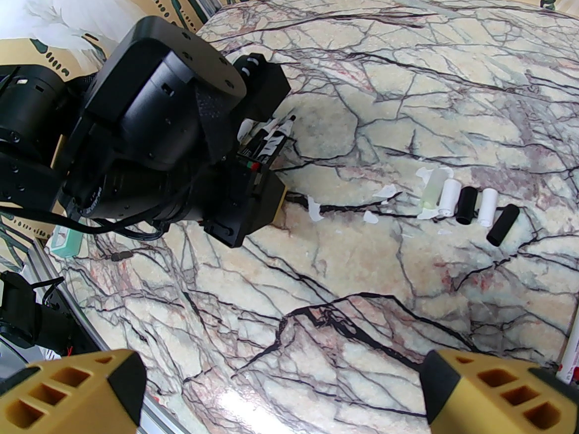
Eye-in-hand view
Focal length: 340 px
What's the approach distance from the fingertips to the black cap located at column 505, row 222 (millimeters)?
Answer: The black cap located at column 505, row 222 is 132 millimeters ahead.
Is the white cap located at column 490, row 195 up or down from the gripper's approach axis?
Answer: It's down in the gripper's frame.
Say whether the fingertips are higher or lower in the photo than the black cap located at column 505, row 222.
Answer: The fingertips are lower in the photo.
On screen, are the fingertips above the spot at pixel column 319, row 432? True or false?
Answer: True.
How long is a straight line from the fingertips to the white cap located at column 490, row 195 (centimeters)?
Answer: My estimate: 23.4 centimeters.
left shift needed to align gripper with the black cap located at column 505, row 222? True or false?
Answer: false
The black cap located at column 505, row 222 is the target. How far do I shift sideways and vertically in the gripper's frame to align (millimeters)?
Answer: Move 180 millimeters to the right and 48 millimeters down.
